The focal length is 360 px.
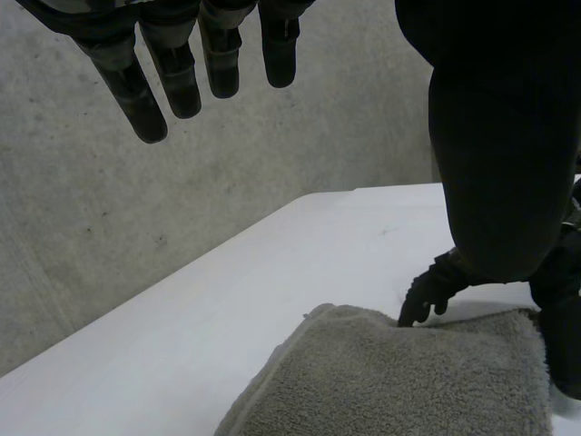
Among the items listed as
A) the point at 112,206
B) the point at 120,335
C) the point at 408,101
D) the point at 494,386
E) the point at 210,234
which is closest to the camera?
the point at 494,386

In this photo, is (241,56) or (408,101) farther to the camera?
(408,101)

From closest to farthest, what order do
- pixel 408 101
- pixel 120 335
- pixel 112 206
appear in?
pixel 120 335 → pixel 112 206 → pixel 408 101

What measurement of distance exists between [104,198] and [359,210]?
0.495 metres

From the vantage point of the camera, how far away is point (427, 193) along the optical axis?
70.8 centimetres

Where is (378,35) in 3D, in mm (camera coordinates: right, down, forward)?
(321, -685, 1309)

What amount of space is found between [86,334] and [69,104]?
0.395 m

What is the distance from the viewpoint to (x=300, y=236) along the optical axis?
2.323 ft

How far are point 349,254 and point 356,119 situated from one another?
2.541ft

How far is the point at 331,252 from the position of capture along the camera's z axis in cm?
59.4

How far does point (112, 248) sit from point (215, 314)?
0.283 meters

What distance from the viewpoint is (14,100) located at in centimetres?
55.8

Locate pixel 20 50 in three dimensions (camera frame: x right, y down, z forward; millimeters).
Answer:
(-431, -271, 562)

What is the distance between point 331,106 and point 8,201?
2.852 ft

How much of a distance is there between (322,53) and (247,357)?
0.971m

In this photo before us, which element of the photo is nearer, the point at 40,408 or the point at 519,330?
the point at 519,330

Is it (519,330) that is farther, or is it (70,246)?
(70,246)

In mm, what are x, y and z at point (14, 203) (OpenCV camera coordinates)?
(-438, -27, 559)

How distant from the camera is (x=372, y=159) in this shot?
129.2 centimetres

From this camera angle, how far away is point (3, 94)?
1.796 ft

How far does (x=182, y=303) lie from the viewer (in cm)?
58.4

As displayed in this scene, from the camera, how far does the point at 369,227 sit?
64.0cm

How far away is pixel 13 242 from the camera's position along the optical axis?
55.9 centimetres
